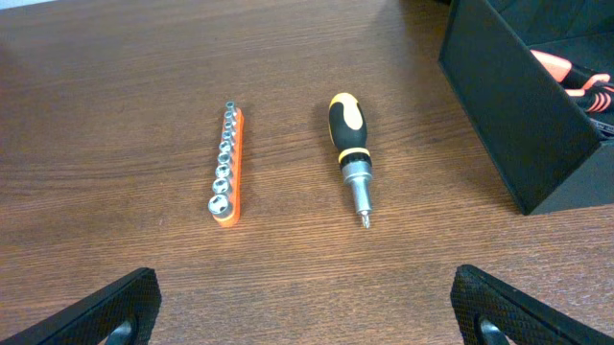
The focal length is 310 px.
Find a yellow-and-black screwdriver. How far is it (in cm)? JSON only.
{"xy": [346, 119], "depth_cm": 24.8}
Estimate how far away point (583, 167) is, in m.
0.164
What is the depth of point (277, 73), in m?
0.340
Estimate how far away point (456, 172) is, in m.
0.243
